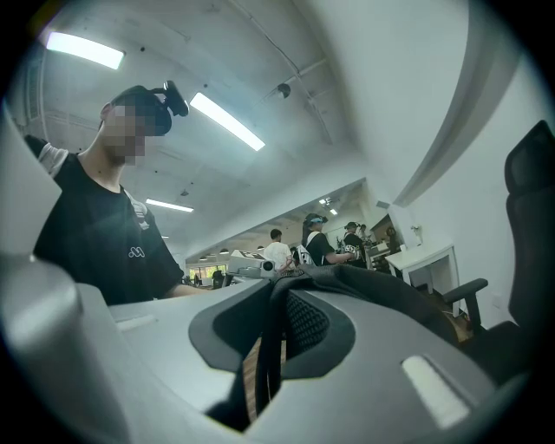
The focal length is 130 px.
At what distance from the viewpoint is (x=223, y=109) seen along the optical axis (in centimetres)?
121.9

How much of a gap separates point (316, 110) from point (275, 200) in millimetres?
2131

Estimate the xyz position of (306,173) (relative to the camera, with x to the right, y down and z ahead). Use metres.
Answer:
(0.648, -1.049, 2.839)

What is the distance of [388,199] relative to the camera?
1775 mm

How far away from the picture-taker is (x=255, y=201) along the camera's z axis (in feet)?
11.918

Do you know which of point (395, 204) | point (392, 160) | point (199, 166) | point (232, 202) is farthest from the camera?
point (232, 202)

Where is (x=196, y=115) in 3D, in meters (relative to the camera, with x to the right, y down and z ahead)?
(-1.310, -1.665, 1.574)

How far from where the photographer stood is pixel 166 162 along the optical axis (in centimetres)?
219.0

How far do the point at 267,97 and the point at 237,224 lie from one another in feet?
10.919

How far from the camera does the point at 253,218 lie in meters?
3.610

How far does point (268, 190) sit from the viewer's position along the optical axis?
3413 millimetres

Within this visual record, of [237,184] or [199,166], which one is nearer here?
[199,166]

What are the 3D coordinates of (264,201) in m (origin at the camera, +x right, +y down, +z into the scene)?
(-0.346, -0.468, 3.440)

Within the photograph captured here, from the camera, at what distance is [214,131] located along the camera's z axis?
1.944m

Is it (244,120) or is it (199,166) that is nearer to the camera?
(244,120)

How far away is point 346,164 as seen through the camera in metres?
2.327

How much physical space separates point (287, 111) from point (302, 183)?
1.501 meters

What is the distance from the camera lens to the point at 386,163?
136.7 cm

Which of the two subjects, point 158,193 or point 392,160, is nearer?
point 392,160

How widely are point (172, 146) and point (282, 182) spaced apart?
254.1cm

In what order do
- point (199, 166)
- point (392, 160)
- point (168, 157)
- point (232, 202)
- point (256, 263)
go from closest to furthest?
point (256, 263) < point (392, 160) < point (168, 157) < point (199, 166) < point (232, 202)

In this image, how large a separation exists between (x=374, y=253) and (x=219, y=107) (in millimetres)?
3650

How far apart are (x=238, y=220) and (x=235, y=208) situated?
425 mm
